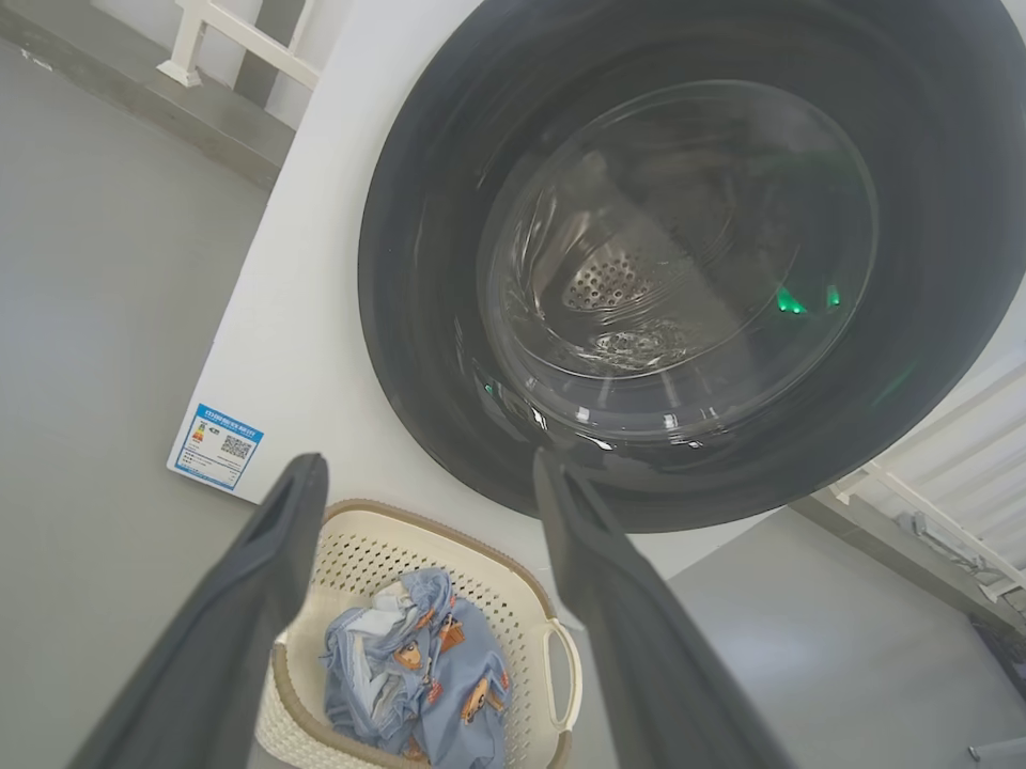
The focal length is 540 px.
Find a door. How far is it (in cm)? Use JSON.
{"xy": [424, 215], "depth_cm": 36.1}
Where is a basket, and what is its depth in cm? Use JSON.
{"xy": [447, 545], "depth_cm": 57.1}
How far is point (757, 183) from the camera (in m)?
0.405
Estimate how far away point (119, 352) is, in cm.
64.1
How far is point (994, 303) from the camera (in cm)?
36.8
